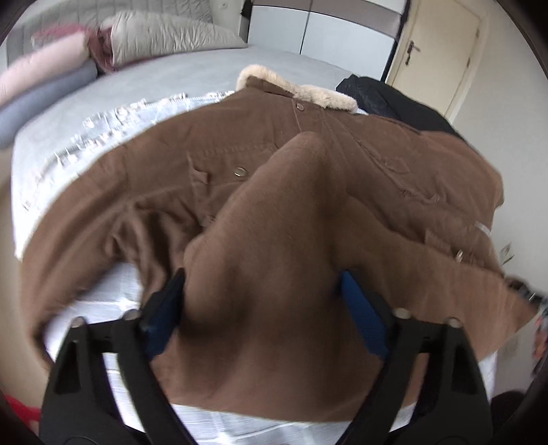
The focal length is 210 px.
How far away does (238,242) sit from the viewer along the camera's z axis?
0.084 m

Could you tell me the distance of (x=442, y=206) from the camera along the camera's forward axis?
265 mm

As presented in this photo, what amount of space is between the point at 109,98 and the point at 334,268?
2.365 feet

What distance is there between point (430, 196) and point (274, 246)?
1.082 feet

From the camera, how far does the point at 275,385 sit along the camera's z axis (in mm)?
78

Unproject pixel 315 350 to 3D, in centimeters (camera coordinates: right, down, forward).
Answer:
(2.4, 6.4, 8.7)

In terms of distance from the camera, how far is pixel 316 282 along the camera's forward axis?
92 mm

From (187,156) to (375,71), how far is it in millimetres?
2220

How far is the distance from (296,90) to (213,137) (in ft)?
0.539

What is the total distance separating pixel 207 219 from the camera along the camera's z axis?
201mm

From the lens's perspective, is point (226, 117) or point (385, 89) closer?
point (226, 117)

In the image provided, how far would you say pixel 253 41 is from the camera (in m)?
1.712

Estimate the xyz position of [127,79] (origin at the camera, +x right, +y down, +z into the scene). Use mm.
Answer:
(-528, -535, 529)

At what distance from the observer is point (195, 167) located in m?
0.238

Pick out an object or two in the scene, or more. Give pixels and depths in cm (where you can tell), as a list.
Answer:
- large brown coat (342, 164)
- door (442, 51)
- grey sheet (102, 102)
- pale fur collar (300, 88): 30.0 cm
- black garment (387, 95): 51.1 cm

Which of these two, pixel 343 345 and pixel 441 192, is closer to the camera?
pixel 343 345

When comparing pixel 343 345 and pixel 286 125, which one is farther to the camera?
pixel 286 125

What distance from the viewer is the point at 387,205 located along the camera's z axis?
251 mm
